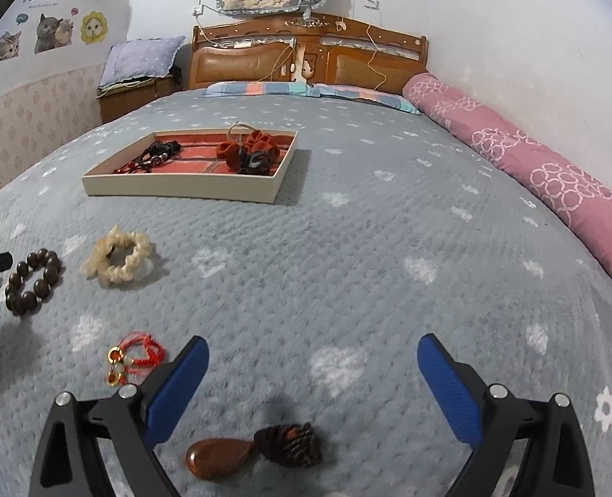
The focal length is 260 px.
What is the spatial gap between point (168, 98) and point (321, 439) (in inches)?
68.98

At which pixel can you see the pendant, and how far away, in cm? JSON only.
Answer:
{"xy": [219, 456], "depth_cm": 9.6}

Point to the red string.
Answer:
[138, 364]

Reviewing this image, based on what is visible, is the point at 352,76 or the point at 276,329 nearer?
the point at 276,329

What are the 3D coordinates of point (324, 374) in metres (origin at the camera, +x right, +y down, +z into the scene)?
(0.011, 0.078, 0.149)

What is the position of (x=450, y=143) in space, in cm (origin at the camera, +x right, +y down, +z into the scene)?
(50.5, -37.8, 77.9)

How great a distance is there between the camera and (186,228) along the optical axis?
0.861 ft

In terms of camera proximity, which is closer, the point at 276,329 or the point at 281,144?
the point at 276,329

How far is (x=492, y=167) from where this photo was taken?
0.639 metres

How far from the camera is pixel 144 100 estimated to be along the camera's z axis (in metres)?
1.409

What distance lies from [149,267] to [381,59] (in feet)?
6.576

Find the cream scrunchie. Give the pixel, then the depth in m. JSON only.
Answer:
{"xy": [118, 257], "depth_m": 0.214}

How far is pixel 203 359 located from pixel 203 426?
0.053 meters

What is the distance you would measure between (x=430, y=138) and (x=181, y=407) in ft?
3.099

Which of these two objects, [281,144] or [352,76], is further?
[352,76]

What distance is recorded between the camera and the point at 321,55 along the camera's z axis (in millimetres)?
1502

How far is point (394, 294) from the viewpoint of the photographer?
0.209m

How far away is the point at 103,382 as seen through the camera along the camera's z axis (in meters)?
0.119

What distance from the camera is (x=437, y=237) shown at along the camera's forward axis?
0.923 feet

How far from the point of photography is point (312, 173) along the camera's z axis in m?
0.399
